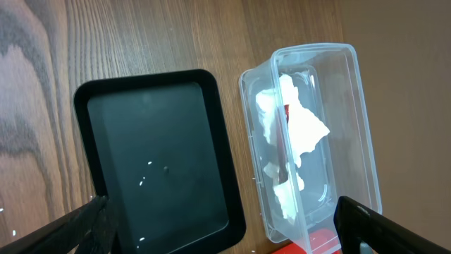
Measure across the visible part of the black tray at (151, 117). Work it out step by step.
Physical size ≈ 19.9 cm
Edges: (92, 179), (230, 151)
Apparent size = √((230 − 92)² + (179 − 151)²) = 141 px
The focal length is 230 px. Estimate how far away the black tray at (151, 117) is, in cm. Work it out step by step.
Depth = focal length × physical size / apparent size = 230 × 19.9 / 141 = 32.5 cm
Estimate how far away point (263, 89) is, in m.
0.365
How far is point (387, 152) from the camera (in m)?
0.505
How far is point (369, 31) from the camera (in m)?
0.488
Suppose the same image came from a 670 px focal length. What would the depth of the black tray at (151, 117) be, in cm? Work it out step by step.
Depth = focal length × physical size / apparent size = 670 × 19.9 / 141 = 94.6 cm
